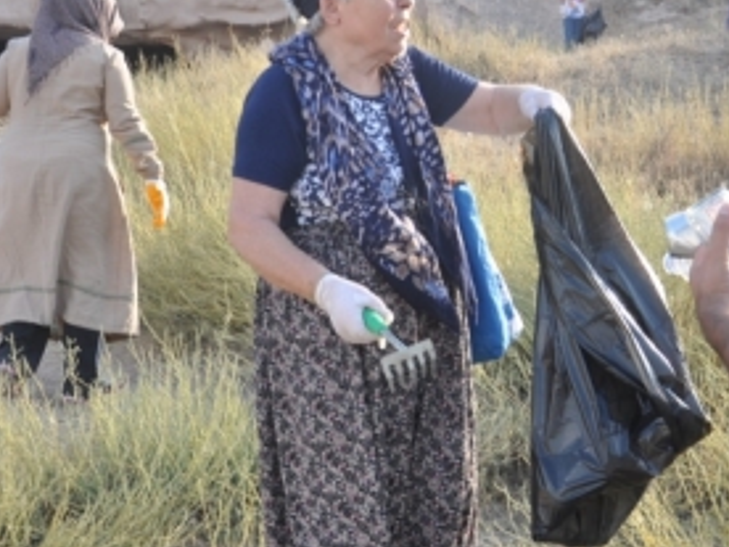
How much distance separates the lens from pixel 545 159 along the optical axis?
2.97 meters

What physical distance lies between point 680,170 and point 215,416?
183 inches

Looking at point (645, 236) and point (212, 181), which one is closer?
point (645, 236)

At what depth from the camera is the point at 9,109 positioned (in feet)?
19.5

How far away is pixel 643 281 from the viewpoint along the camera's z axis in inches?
111

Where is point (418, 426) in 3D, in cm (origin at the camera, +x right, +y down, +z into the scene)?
(11, 30, 317)

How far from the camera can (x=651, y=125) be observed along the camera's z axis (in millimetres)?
9320

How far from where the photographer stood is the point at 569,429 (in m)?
2.69

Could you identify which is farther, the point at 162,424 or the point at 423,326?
the point at 162,424

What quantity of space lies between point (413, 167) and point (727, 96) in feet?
26.9

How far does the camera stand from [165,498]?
4490 mm

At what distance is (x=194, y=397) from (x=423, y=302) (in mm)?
2090

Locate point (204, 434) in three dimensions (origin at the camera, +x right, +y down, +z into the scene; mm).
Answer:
(-459, 464, 4659)

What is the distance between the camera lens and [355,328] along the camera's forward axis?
2.76 metres

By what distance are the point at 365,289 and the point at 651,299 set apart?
51 cm

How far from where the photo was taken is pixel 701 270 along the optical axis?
6.45 ft

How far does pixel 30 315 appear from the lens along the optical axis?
228 inches

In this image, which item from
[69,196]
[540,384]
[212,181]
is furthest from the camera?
[212,181]

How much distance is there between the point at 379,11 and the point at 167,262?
163 inches

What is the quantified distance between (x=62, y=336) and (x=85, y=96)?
0.88 metres

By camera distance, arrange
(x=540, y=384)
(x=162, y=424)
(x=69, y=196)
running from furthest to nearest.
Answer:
(x=69, y=196)
(x=162, y=424)
(x=540, y=384)

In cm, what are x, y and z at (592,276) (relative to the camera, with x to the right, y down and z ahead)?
(40, 1, 276)
